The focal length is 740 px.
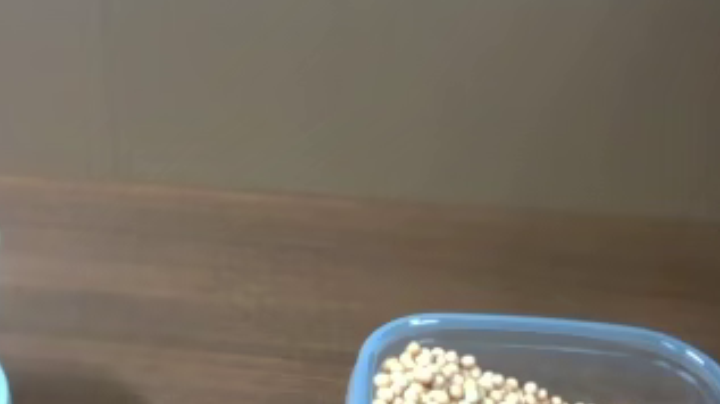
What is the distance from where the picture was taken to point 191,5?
575 millimetres

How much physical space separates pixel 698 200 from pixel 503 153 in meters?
0.174

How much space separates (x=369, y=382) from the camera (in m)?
0.293

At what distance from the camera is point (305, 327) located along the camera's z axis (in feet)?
1.490

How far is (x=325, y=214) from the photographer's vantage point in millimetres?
603

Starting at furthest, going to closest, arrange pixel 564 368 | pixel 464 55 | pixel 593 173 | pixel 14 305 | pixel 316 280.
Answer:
pixel 593 173
pixel 464 55
pixel 316 280
pixel 14 305
pixel 564 368

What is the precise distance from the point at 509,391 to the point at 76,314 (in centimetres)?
27.5

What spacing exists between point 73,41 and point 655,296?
1.586 feet

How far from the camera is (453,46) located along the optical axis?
58.2 centimetres

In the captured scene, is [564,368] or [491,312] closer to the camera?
[564,368]

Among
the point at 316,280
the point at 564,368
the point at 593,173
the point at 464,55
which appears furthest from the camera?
the point at 593,173

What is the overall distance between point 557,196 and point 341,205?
185mm

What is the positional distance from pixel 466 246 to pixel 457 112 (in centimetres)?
11.3

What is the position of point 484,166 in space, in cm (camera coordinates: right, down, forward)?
(10.5, -2.9, 62.4)

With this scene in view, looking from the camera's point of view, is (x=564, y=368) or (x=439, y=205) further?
(x=439, y=205)

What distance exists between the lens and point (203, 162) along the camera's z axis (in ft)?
2.067

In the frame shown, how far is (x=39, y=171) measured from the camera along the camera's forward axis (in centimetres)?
63.9

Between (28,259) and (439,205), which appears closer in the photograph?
(28,259)

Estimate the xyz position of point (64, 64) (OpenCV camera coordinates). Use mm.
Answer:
(-241, -112, 598)

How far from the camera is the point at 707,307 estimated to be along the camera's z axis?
19.95 inches

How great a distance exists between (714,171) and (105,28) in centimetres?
51.2

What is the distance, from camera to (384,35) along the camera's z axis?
22.85 inches

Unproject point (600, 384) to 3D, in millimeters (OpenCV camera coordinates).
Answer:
(111, 85, 340)
